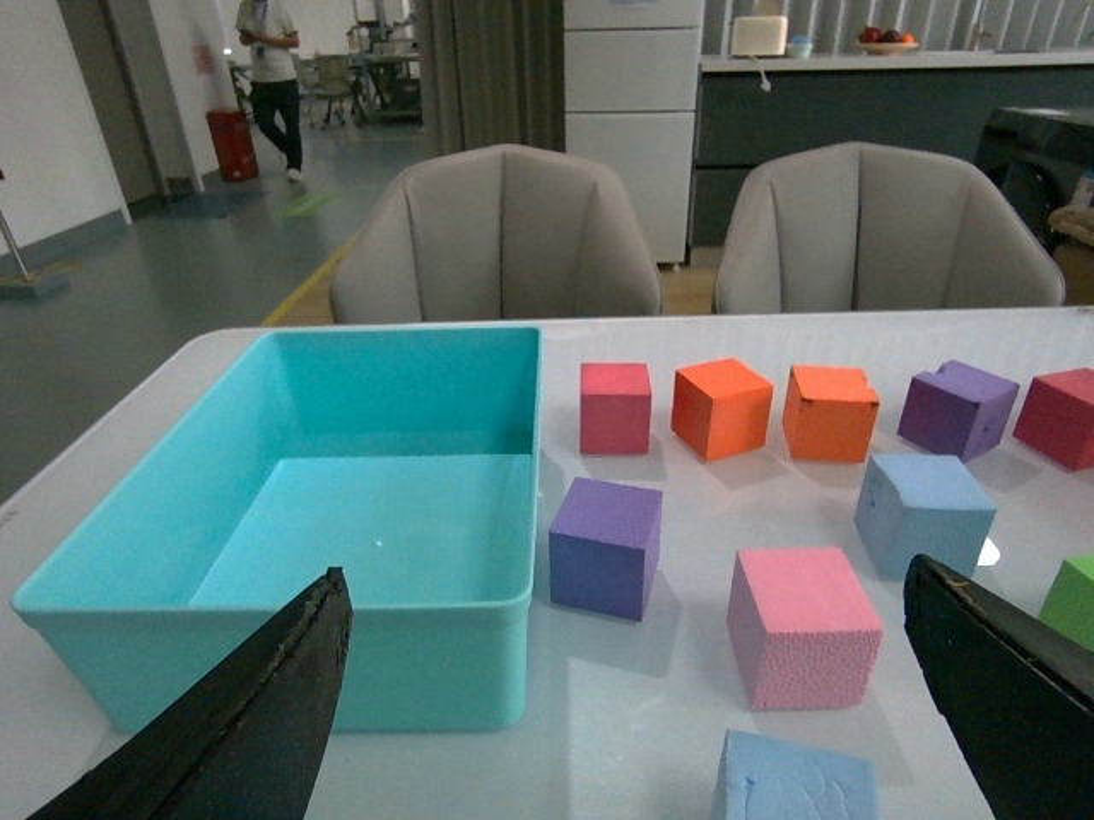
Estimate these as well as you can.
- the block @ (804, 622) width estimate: 85 millimeters
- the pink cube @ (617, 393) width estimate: 56 millimeters
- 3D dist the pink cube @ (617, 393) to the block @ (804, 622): 261 millimeters
